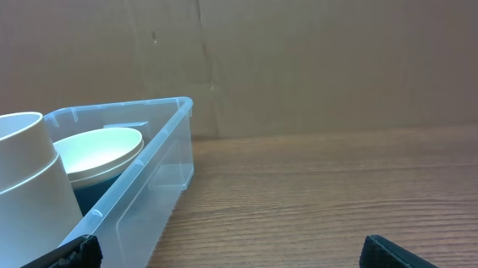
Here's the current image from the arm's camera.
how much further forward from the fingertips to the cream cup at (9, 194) 0.071 m
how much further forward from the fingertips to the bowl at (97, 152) 0.348 m
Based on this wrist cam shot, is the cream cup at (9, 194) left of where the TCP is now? Yes
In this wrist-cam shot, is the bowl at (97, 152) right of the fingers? No
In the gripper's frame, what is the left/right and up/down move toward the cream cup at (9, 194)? 0.137 m left; 0.025 m down
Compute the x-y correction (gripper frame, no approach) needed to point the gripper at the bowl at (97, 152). 0.222 m left; 0.124 m down
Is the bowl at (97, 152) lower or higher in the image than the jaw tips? Higher
